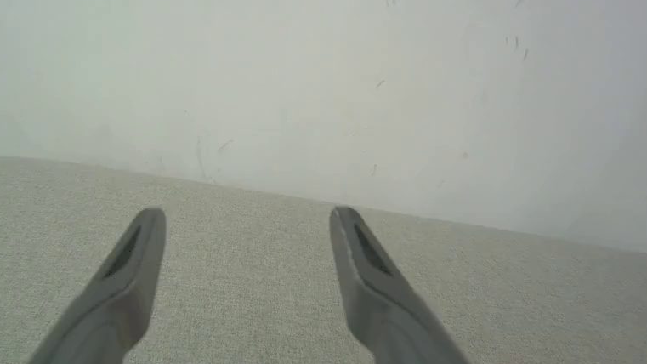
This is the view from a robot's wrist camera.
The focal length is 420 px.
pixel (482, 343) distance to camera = 31.9 centimetres.
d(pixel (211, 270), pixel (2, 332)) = 14.0 centimetres.
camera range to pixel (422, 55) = 57.4 centimetres.
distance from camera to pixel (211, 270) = 32.0 centimetres.
